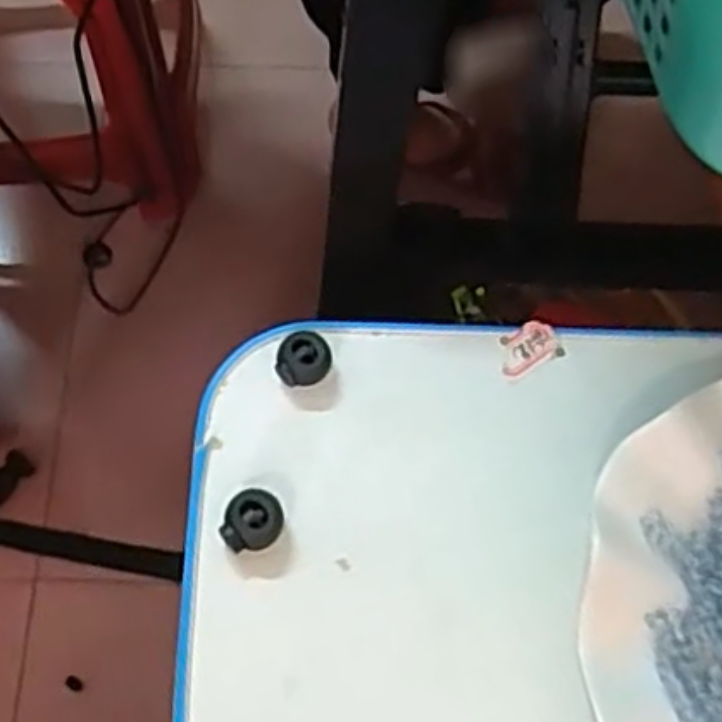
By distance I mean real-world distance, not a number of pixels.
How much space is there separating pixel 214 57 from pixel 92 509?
0.585 m

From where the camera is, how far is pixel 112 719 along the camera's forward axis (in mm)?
899

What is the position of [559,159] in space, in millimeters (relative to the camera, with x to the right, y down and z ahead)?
(96, -99, 494)

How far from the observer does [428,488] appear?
13.17 inches

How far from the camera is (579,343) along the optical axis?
0.358 m

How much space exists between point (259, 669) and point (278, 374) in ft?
0.297

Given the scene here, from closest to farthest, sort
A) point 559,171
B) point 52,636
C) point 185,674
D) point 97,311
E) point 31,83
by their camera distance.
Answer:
point 185,674 < point 559,171 < point 52,636 < point 97,311 < point 31,83

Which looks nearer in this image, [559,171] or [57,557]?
[559,171]

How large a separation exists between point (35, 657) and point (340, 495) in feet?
2.281

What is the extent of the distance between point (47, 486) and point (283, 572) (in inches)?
28.05

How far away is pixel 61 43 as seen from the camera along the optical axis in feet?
3.875

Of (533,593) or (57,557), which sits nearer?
(533,593)

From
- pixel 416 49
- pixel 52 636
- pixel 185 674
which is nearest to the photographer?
pixel 185 674

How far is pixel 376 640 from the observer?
318 mm

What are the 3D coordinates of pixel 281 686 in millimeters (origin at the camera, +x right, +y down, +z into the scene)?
(-25, 94, 313)

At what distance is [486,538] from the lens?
331mm

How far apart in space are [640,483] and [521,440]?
0.133 feet

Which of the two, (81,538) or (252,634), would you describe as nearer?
(252,634)

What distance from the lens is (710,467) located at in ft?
1.067

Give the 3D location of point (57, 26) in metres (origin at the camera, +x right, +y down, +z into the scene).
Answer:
(-0.379, -0.416, 1.189)

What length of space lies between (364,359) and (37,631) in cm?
69.7

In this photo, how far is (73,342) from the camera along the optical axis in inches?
40.67

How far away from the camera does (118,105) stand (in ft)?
3.122
